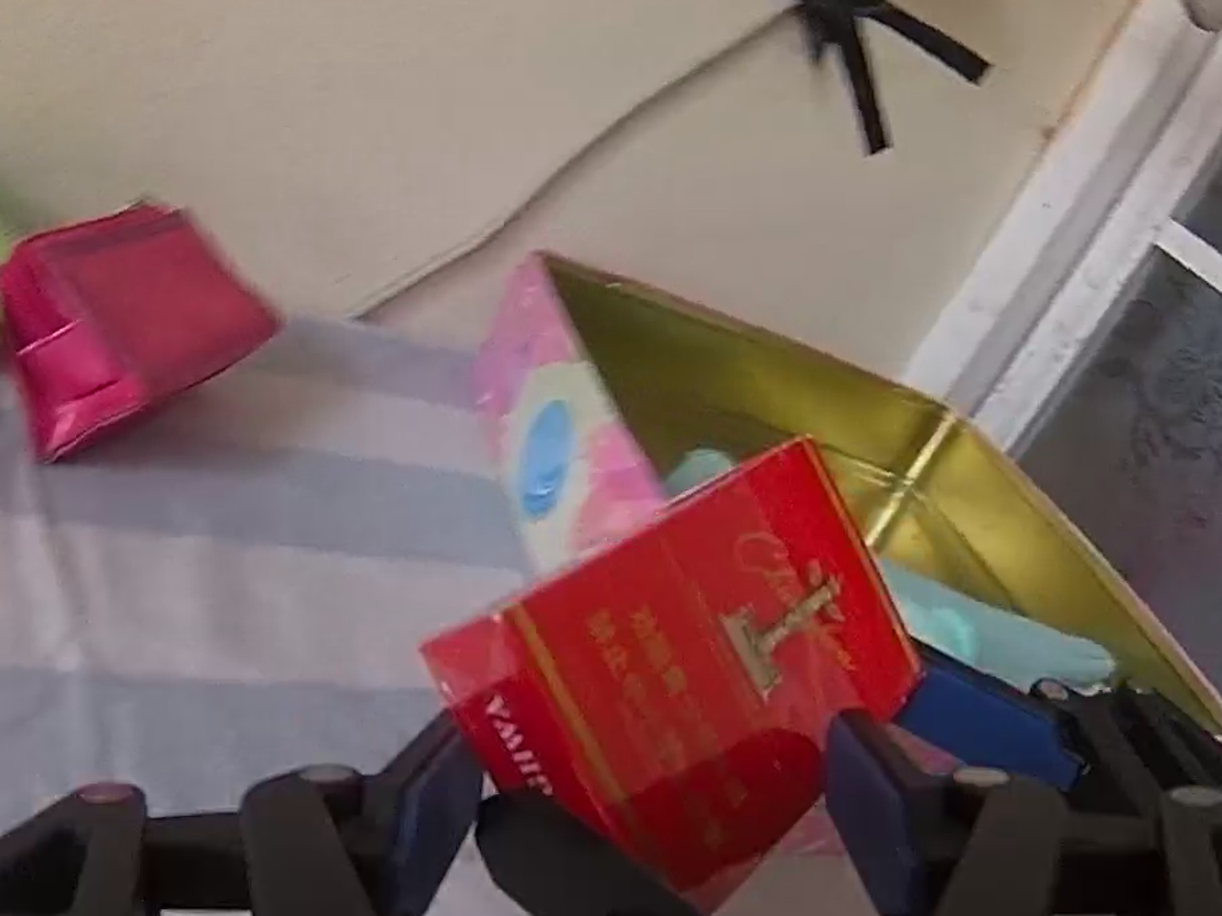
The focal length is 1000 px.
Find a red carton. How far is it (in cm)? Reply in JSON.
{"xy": [671, 679], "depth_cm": 15.0}
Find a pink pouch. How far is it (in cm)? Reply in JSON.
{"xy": [122, 312], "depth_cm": 27.8}
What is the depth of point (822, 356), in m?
0.569
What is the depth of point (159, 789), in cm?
21.1
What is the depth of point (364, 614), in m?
0.302
